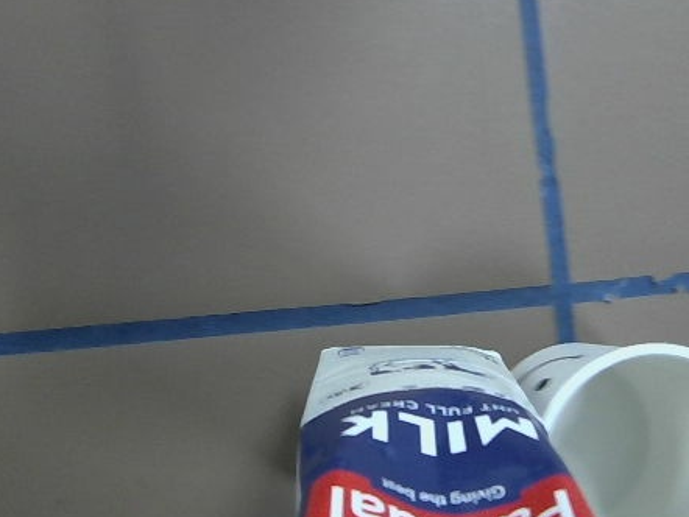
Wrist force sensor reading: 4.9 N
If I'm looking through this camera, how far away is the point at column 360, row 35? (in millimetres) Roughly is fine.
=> 337 millimeters
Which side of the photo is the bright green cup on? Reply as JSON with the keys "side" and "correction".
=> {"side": "right", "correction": "The cup is white, not bright green."}
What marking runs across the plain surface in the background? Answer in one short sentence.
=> Blue lines cross each other on the surface.
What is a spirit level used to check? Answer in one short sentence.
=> It checks whether a surface is exactly horizontal or vertical.
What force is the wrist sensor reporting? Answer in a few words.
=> 4.9 N
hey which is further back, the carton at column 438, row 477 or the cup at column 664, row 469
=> the cup
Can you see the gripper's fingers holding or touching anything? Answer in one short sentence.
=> No gripper fingers are visible, so no grip can be seen.
